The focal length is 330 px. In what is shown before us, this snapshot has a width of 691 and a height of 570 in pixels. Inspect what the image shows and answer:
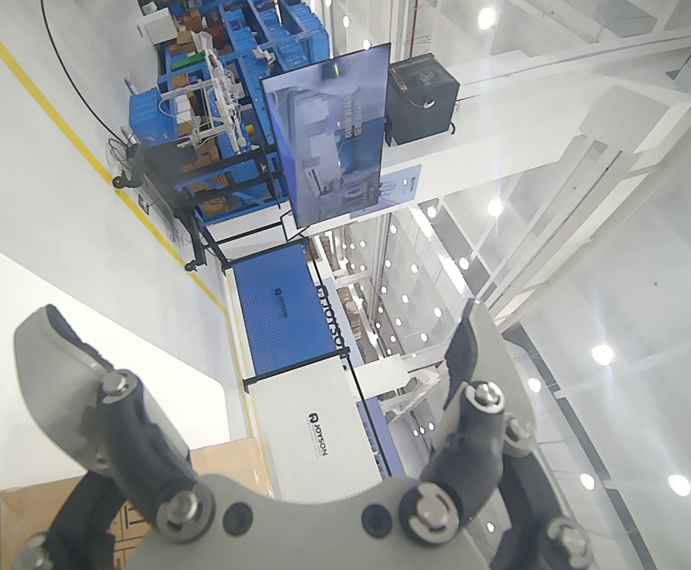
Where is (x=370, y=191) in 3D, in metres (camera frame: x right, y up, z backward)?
(0.234, 0.874, -3.075)

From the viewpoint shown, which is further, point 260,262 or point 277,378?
point 260,262

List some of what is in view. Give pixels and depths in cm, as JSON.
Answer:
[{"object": "box", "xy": [30, 513], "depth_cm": 21.1}]

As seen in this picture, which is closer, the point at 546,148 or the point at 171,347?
the point at 171,347

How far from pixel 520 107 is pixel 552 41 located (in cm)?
105.8

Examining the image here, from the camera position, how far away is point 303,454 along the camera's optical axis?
2946 mm

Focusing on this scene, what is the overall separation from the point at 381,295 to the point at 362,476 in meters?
4.139

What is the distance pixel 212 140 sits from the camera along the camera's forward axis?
273.4 cm

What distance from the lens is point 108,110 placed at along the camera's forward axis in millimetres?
2059

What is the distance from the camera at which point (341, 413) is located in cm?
310.8

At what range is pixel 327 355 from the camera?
11.182 feet

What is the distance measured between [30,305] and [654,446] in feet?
22.105

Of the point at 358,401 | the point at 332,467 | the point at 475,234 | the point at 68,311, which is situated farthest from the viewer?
the point at 475,234

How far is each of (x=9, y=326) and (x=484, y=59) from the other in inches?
196.56

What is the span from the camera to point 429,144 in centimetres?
356.5

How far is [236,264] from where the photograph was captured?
4033mm

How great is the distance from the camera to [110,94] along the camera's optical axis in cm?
216.2

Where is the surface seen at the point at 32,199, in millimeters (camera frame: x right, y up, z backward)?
(-1287, 357, -1164)
